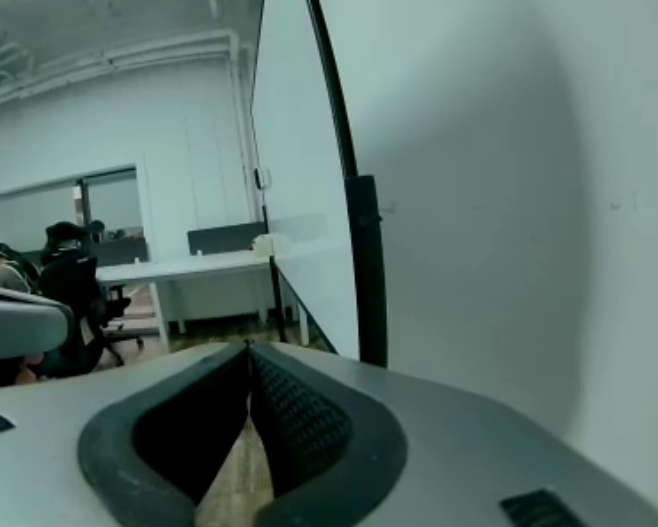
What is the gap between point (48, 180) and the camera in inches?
70.91

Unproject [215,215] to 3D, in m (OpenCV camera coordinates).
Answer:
(-1.090, -0.449, 2.415)

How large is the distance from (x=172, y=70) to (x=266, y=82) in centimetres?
235.5

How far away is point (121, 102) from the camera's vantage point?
1893mm

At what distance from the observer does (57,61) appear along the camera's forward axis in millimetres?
1245

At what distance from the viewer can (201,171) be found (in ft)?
7.534

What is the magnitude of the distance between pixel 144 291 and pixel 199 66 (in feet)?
8.497

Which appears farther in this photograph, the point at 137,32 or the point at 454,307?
the point at 137,32

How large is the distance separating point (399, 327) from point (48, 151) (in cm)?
365.8

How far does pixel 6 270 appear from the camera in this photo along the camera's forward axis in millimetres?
825

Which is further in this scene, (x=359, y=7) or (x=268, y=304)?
(x=268, y=304)

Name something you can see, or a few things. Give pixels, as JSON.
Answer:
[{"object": "board", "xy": [298, 199]}]

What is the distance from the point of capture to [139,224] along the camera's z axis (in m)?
2.282

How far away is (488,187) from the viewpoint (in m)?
0.578

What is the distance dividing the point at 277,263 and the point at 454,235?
823mm

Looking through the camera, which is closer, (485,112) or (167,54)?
(485,112)

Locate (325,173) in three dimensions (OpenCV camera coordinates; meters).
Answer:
(-0.002, -0.141, 0.413)

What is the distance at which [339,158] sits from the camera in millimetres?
345
